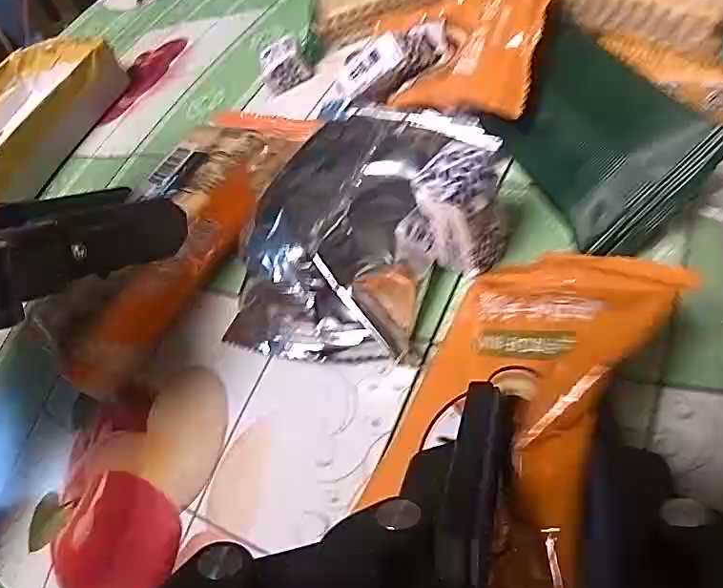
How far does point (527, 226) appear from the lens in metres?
0.165

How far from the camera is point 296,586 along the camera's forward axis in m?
0.077

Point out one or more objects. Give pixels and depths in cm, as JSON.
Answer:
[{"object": "small orange snack bag", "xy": [543, 346], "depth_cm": 11.6}]

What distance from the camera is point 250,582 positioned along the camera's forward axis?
0.074m

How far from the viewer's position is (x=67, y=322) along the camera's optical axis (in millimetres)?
178

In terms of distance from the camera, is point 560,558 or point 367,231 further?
point 367,231

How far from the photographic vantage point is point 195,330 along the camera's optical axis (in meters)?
0.193

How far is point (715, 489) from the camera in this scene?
104 millimetres

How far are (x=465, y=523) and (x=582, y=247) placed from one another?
0.301 ft

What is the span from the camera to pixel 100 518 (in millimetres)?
165

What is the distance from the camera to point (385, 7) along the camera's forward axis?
253mm

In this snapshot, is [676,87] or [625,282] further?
[676,87]

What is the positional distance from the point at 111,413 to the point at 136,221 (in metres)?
0.066

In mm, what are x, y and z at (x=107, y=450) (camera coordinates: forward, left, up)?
(179, 88, -51)

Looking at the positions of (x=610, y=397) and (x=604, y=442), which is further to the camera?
(x=610, y=397)

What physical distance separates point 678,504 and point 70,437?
0.193 m

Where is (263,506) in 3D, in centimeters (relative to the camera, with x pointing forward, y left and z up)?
(14.7, 2.8, -5.5)
